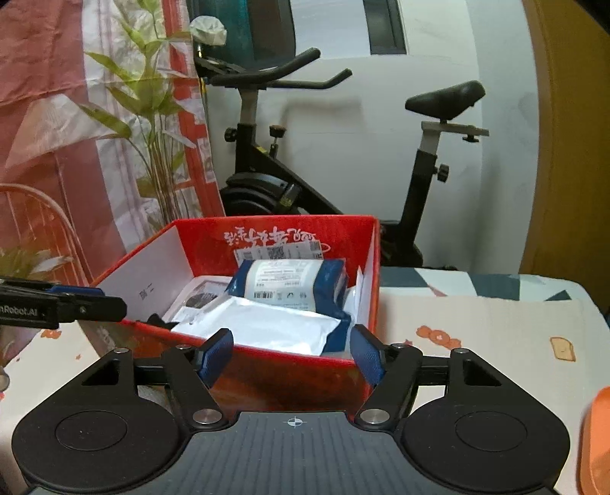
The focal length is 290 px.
(1) Distance from camera: which is greater, pixel x=383, y=96 or pixel x=445, y=234?
Solution: pixel x=445, y=234
(2) What's the depth of pixel x=278, y=261 in this frame?
Solution: about 13.7 inches
(3) How far off is pixel x=383, y=96 from pixel x=445, y=234?
Solution: about 23.9 inches
(4) 20 inches — is pixel x=432, y=251 closer than that to the camera? (Y/N)
Solution: N
(5) Taking 12 inches as the threshold, is pixel x=124, y=137 beyond it from the camera? (Y/N)
Solution: Y
